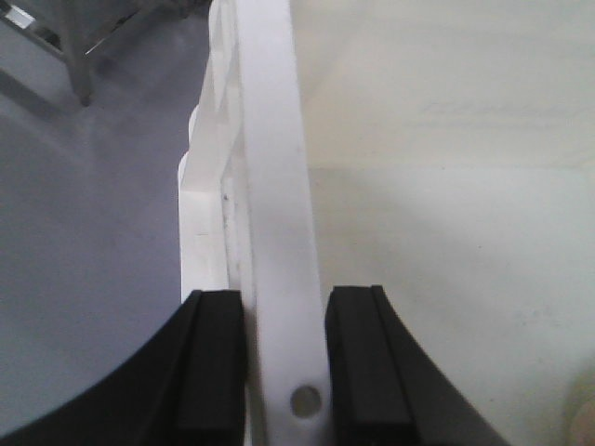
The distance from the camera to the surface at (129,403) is 7.0 cm.
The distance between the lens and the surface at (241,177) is 12.5 cm.
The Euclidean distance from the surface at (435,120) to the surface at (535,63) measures 6.8 cm.
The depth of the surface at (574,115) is 33.2 cm.
